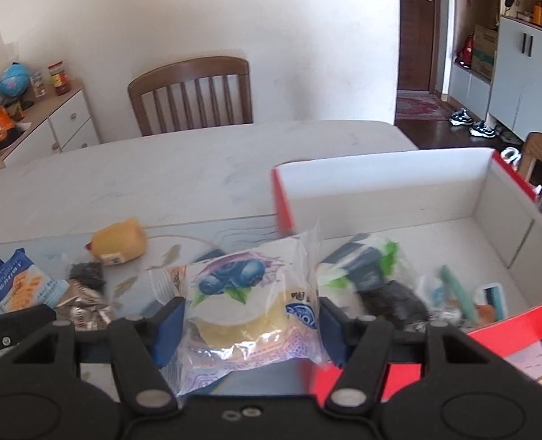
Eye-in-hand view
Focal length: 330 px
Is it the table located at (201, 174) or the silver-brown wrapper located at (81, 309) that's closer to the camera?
The silver-brown wrapper
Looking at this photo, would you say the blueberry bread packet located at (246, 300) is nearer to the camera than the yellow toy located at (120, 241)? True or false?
True
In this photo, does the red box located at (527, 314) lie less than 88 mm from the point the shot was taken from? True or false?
False
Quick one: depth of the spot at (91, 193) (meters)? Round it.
Approx. 0.51 m
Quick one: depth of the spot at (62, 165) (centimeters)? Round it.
Approx. 61 cm
